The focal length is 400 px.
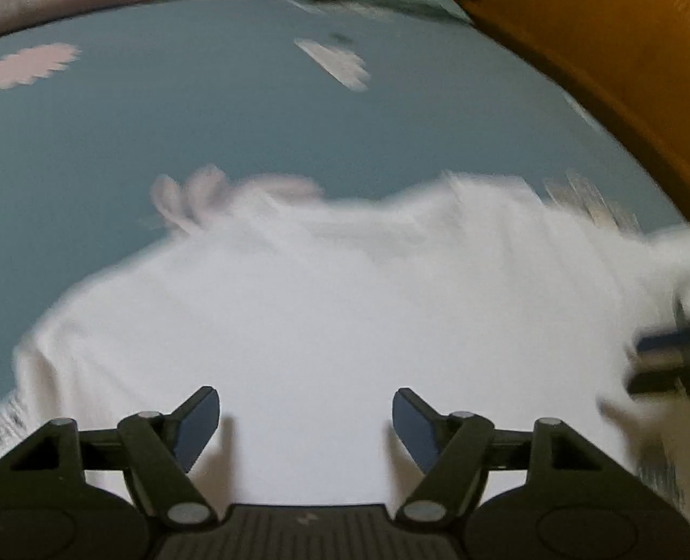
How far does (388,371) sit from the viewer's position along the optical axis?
216mm

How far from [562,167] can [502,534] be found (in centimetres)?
50.2

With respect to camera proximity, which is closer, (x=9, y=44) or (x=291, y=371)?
(x=291, y=371)

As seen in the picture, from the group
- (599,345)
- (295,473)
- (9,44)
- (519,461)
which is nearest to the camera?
(519,461)

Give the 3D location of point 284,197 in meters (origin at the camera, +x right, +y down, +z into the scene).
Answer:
(-0.041, -0.058, 0.277)

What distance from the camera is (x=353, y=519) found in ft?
0.199

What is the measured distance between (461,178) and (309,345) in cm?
22.7

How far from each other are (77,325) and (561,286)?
34.3 cm

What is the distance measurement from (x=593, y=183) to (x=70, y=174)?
0.577m

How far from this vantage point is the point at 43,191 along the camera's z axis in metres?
0.230

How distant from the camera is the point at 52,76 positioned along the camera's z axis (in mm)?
328

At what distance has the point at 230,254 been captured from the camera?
0.774ft

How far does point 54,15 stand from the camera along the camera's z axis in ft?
1.501

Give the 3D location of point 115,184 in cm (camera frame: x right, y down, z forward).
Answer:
(-16.1, -7.1, 25.0)

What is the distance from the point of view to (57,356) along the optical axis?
0.169m

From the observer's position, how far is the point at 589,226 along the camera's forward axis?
376mm

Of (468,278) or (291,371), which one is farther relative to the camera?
(468,278)
